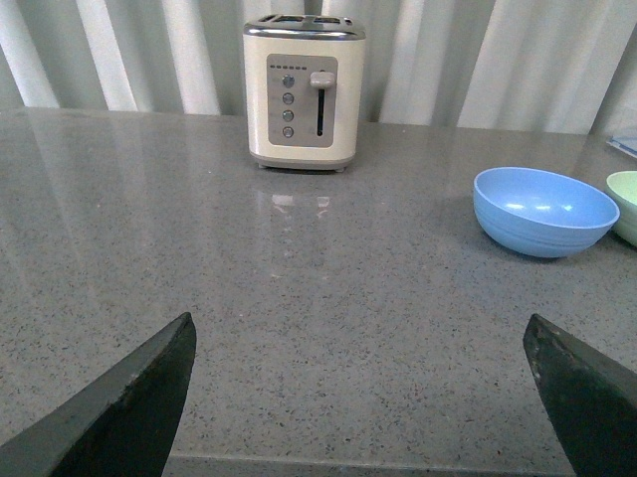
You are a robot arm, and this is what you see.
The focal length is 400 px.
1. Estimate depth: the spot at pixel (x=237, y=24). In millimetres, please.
725 millimetres.
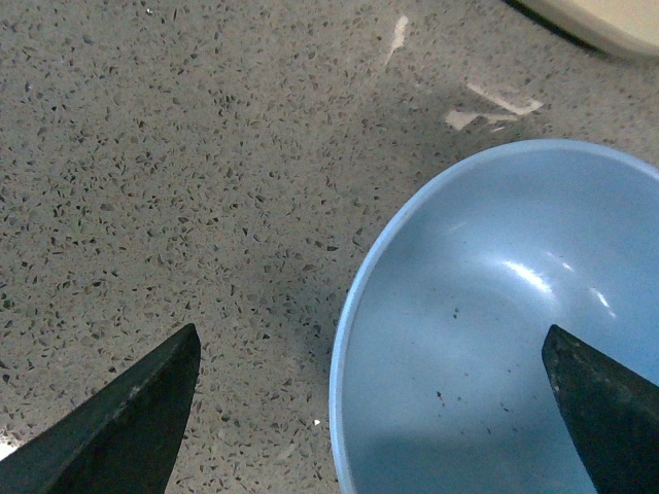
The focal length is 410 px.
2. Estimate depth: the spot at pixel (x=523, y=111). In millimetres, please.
184 millimetres.
